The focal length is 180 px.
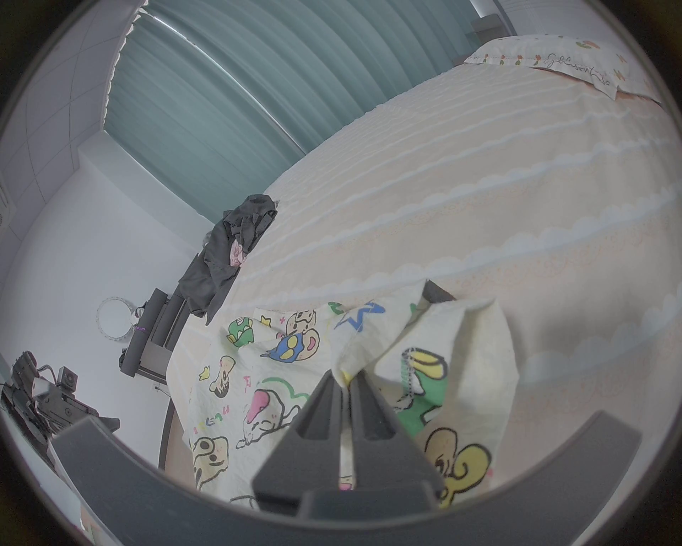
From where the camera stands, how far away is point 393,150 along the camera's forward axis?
11.36 inches

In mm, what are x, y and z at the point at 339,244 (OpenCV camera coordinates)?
(-2, -37, 227)

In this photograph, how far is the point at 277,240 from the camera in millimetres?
395

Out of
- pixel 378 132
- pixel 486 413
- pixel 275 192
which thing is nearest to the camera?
pixel 486 413

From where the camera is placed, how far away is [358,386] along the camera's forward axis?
0.070 meters

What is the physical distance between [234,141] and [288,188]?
121.5 centimetres

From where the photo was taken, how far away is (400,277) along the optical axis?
0.144m

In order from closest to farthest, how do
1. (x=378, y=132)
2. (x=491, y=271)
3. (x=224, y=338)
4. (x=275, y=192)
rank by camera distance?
(x=491, y=271), (x=224, y=338), (x=378, y=132), (x=275, y=192)

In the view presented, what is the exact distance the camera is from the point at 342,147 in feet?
1.837

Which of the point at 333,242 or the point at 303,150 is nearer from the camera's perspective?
the point at 333,242

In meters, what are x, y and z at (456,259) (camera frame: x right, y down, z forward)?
(0.085, -0.011, 0.120)

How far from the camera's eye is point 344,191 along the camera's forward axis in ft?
1.025

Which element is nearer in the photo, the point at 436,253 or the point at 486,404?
the point at 486,404

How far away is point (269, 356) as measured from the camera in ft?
0.429

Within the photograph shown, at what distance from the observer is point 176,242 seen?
1.816 m

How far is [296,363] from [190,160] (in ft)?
7.710

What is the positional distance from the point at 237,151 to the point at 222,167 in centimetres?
27.9

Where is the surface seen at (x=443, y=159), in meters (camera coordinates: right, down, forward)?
(0.129, -0.143, 0.189)

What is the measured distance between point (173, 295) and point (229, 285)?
198.0 cm

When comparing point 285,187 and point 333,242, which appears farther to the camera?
point 285,187

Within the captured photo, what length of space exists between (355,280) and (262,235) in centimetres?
46.5

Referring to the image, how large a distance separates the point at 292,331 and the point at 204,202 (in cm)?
250.5

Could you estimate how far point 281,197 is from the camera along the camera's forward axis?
683 millimetres
